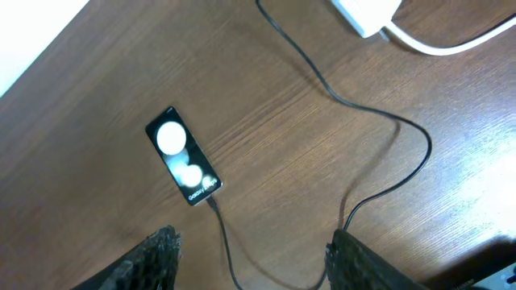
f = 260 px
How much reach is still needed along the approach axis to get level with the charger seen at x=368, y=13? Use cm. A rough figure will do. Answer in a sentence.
Projected onto the approach axis, the distance from the fingertips to the charger seen at x=368, y=13 comes to 33cm.
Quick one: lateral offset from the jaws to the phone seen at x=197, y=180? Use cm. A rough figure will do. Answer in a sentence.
Measured sideways from the fingers, the position of the phone seen at x=197, y=180 is 10cm left.
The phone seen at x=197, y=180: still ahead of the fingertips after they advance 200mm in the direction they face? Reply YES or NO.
YES
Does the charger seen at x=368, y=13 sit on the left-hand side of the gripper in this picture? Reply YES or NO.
NO
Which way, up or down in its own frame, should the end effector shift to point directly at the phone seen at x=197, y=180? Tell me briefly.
It's down.
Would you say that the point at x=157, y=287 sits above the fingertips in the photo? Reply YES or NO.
NO.
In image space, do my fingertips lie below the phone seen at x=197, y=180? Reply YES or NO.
YES.
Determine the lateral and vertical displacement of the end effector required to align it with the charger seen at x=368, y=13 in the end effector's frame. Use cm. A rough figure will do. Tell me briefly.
It's 15cm right and 9cm up in the gripper's frame.
